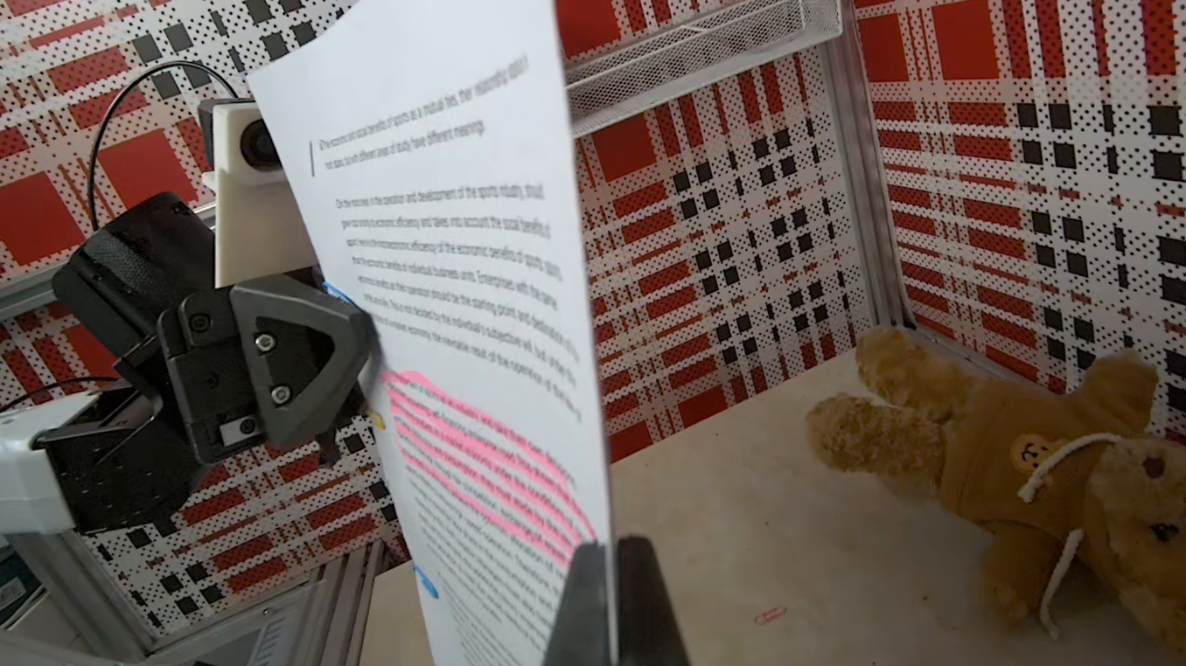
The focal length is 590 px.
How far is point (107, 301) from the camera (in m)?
0.296
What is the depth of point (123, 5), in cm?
55.6
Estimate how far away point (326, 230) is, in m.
0.198
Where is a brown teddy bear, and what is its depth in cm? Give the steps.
Position in the image: (1048, 468)
Endpoints: (987, 585), (1155, 389)
Size in the image = √((1155 - 987)² + (585 - 389)²) = 258 px
Real size ≈ 18.7 cm
Depth = focal length · real size / size in the image = 590 · 18.7 / 258 = 42.8 cm
